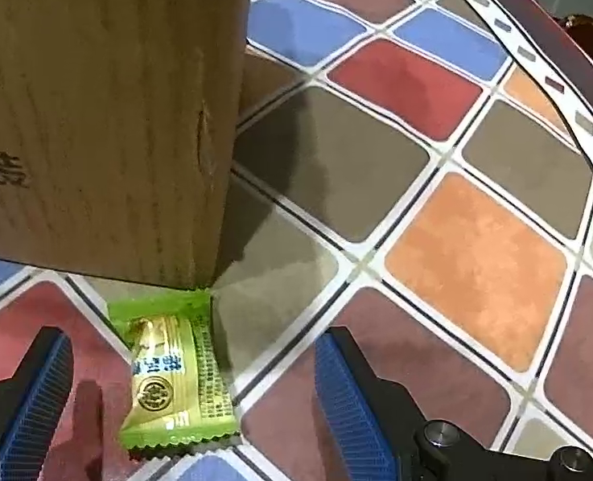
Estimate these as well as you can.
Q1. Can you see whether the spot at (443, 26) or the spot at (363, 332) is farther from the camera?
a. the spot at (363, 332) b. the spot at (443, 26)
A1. b.

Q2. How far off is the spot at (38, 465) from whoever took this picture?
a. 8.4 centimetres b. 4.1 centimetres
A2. a.

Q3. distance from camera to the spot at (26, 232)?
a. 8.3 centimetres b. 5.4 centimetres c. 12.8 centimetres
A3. c.

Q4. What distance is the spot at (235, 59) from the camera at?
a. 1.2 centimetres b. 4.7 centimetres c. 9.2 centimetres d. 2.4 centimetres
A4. c.

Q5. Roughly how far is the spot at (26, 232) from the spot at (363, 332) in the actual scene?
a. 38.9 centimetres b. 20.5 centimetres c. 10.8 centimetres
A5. c.

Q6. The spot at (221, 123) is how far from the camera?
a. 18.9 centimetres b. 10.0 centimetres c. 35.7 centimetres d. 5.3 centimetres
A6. b.

